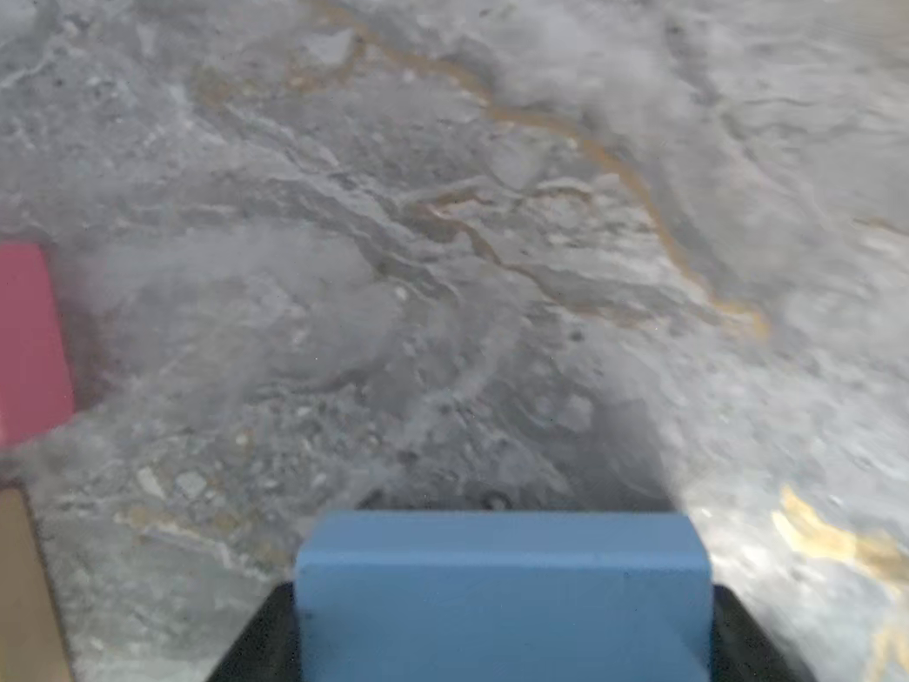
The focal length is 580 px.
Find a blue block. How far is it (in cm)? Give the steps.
Pixel: (489, 631)
Endpoints: (300, 629), (710, 634)
Size in the image = √((710 - 300)² + (634 - 629)²) = 410 px
True size ≈ 5.8 cm
Depth = focal length · true size / size in the image = 580 · 5.8 / 410 = 8.2 cm
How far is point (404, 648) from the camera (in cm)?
8.3
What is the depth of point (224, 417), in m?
0.103
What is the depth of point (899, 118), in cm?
9.5
